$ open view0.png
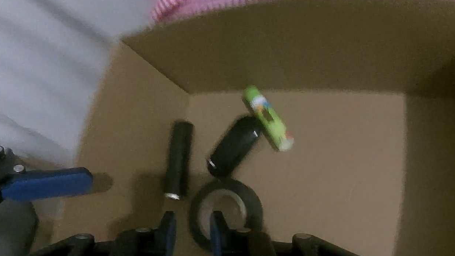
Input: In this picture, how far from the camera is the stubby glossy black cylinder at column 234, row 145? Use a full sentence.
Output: The stubby glossy black cylinder at column 234, row 145 has a depth from the camera of 0.228 m.
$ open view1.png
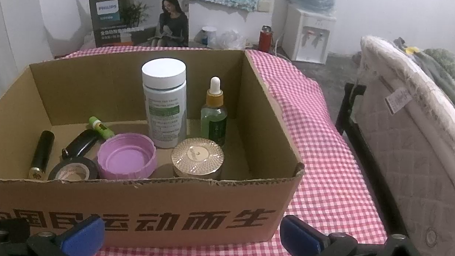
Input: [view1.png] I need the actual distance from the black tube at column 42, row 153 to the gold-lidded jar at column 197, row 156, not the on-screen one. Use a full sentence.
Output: The black tube at column 42, row 153 and the gold-lidded jar at column 197, row 156 are 0.209 m apart.
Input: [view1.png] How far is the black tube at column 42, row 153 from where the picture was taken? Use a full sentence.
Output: The black tube at column 42, row 153 has a depth from the camera of 0.333 m.
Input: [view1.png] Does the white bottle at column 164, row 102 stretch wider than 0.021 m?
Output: yes
